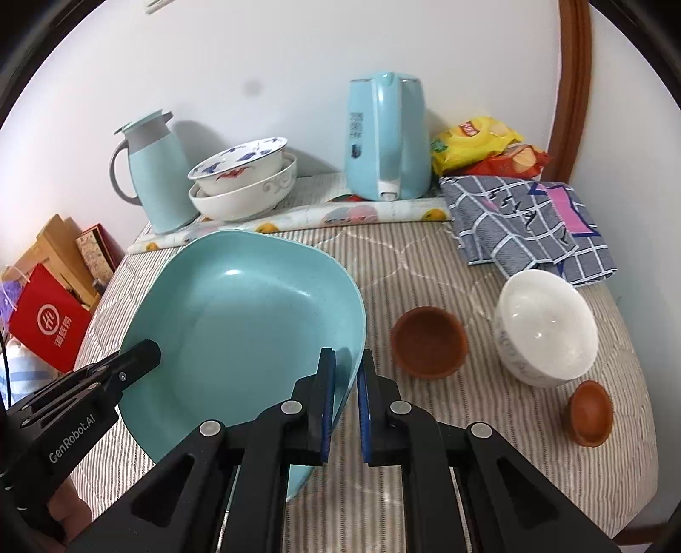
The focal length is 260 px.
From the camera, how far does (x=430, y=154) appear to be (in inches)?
14.51

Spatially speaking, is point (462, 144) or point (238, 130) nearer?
point (462, 144)

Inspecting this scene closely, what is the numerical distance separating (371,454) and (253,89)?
54.3 cm

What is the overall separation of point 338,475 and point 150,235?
545 mm

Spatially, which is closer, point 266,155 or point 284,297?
point 284,297

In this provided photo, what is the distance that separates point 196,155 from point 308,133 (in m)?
0.250

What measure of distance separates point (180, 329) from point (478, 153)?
47.3 centimetres

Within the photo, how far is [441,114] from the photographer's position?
40.5cm

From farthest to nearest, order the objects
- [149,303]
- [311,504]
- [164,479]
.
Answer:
[311,504]
[149,303]
[164,479]

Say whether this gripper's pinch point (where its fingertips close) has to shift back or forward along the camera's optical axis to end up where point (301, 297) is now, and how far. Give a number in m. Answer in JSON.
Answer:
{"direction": "forward", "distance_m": 0.028}

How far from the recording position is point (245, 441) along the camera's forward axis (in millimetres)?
64

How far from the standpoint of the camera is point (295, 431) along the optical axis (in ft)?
0.231

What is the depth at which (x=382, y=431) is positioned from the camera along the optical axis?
0.070m

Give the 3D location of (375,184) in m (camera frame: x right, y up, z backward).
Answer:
(0.043, 0.158, -0.368)

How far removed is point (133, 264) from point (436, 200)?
561 mm

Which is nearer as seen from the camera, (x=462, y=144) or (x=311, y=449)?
(x=311, y=449)

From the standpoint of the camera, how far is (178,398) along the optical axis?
0.421 ft

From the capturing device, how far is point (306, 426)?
0.073 m

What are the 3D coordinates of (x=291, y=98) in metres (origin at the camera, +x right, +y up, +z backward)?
(-0.102, 0.354, -0.381)

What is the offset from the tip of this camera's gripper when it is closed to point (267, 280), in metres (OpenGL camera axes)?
(-0.053, 0.043, -0.036)

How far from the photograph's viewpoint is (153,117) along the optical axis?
0.287 metres

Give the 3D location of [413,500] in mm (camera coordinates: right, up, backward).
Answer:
(15, -47, -43)

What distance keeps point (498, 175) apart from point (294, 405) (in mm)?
441

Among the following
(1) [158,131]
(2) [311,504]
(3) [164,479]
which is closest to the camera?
(3) [164,479]

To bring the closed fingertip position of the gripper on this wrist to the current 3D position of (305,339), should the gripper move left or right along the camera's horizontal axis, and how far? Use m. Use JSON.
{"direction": "left", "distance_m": 0.024}

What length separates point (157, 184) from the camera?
1.166 feet

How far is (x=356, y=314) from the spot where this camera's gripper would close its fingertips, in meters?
0.025
